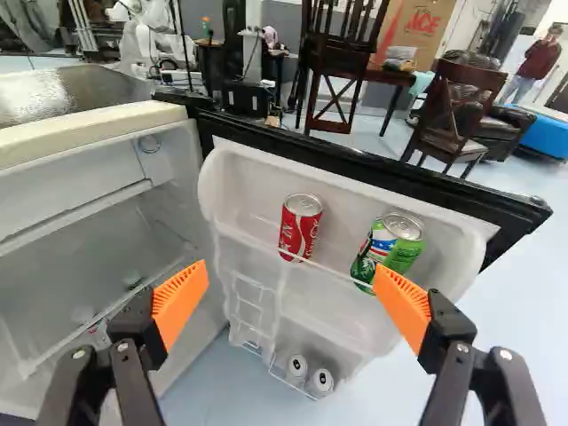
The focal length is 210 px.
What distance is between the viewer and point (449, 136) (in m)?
1.471

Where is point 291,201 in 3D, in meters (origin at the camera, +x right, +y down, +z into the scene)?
(-0.003, -0.028, 0.301)

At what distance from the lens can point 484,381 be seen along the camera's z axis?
0.101 meters

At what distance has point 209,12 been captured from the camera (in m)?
2.445

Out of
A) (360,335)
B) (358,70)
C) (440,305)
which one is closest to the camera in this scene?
(440,305)

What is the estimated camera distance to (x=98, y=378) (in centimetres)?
9.9

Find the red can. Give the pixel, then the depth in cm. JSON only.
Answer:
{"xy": [301, 227], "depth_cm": 28.9}

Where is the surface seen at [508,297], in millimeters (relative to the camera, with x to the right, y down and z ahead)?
(1150, 413, 1113)

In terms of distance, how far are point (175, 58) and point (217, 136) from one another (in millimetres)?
2337

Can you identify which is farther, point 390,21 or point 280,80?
point 280,80

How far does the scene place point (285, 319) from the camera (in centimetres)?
50.2

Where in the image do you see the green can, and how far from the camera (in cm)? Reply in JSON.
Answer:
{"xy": [399, 253], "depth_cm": 24.7}

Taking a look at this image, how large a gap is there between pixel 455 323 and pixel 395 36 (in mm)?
2501

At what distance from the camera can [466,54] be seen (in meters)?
2.349

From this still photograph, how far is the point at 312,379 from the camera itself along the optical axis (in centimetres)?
57.9

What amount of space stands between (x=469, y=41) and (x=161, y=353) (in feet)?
34.885

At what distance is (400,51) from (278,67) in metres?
1.411

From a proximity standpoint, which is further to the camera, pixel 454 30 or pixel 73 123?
pixel 454 30

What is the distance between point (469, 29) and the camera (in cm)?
642.3
